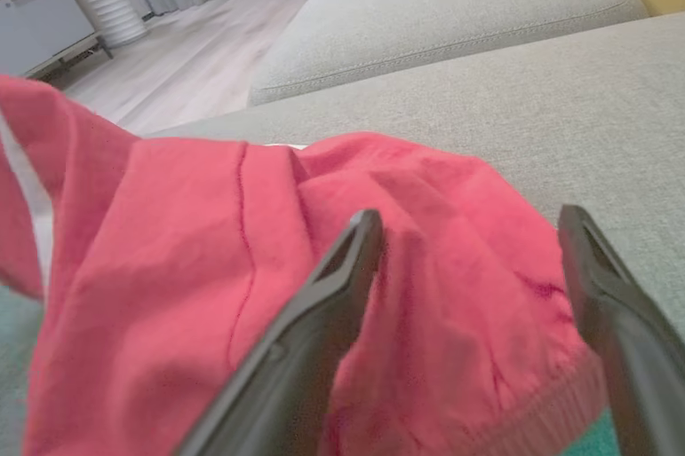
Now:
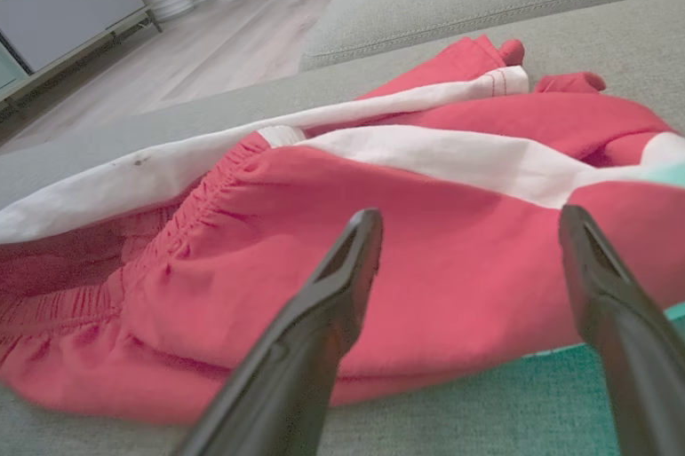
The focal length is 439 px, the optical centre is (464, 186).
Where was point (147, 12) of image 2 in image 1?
[98, 38]
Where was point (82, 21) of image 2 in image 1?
[26, 48]
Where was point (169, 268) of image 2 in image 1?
moved
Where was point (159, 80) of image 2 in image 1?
[108, 108]
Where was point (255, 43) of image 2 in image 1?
[210, 70]
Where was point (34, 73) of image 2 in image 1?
out of view
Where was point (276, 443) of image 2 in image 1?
on the gripper
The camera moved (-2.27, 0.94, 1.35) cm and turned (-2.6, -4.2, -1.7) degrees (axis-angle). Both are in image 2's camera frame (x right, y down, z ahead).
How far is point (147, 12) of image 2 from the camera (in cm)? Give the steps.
In image 1: (98, 38)
Lens distortion: too large to triangulate
Depth by eye: about 260.3 cm
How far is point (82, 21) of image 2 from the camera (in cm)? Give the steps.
In image 1: (26, 48)
Lens distortion: too large to triangulate
Depth by eye: about 213.6 cm
